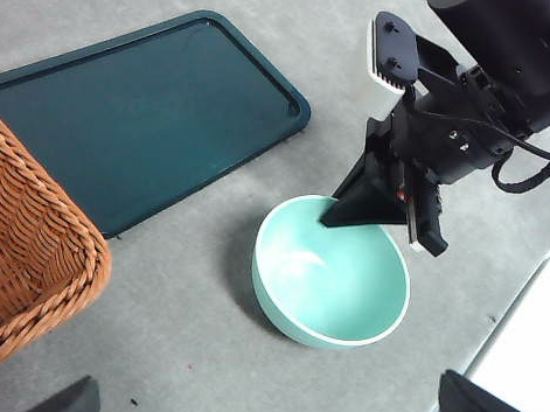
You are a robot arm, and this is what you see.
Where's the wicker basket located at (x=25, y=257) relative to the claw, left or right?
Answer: left
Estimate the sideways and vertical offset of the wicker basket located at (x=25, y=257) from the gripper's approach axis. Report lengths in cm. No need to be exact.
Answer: 16 to the left, 5 down
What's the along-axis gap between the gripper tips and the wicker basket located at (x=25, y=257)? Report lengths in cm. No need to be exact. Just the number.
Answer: 22
